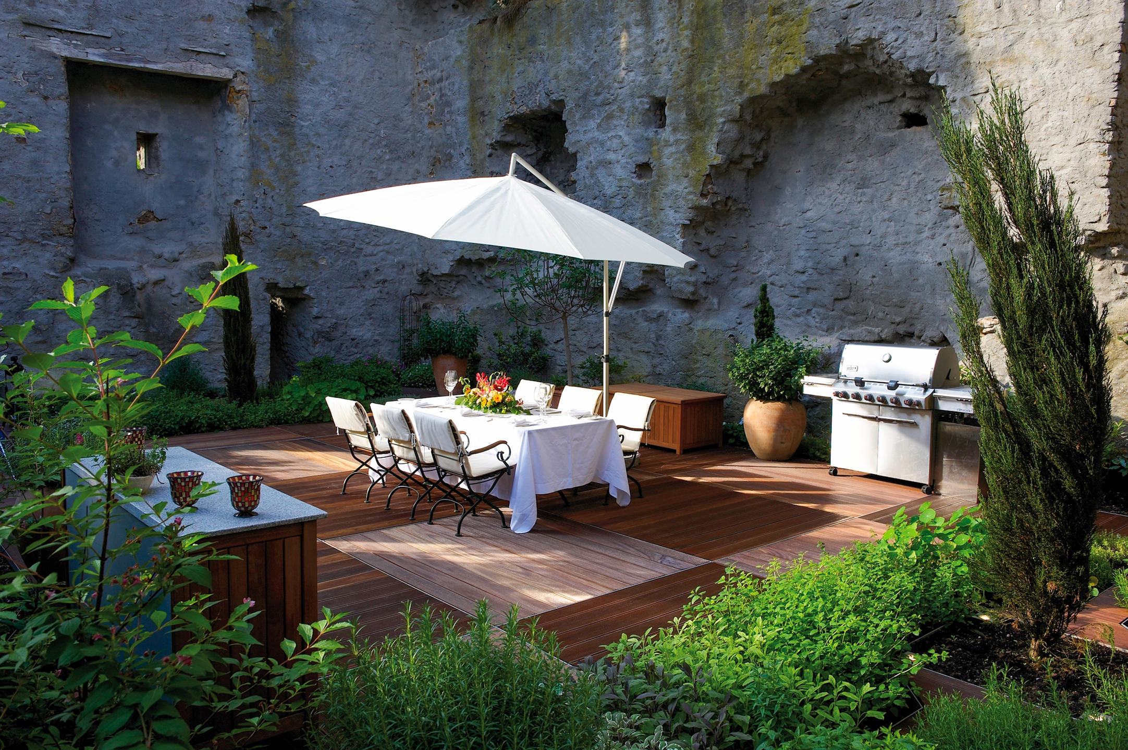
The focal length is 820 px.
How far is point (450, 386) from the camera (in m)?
7.359
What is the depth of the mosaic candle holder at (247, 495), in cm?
312.1
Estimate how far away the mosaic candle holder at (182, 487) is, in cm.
306.6
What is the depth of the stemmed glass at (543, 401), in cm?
703.5
